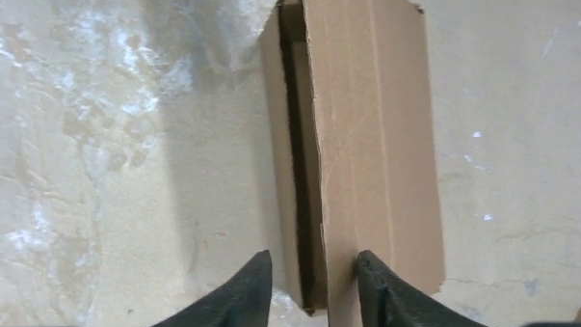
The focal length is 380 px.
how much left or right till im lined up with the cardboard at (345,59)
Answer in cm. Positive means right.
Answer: 1.4
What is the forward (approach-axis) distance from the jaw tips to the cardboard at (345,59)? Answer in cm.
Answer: 6.5
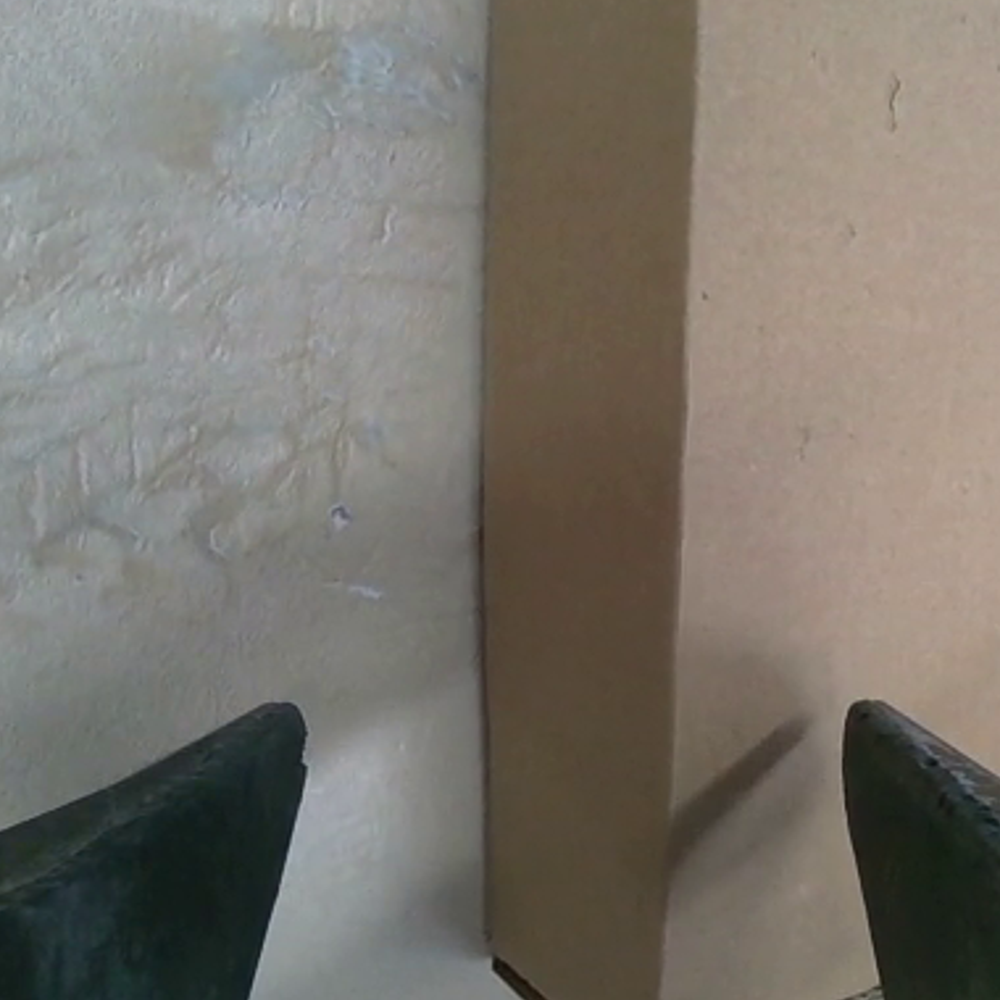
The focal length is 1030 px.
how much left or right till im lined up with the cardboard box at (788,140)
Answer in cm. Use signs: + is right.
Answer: 3.1
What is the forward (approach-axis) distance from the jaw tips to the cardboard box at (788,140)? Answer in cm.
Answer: 5.6
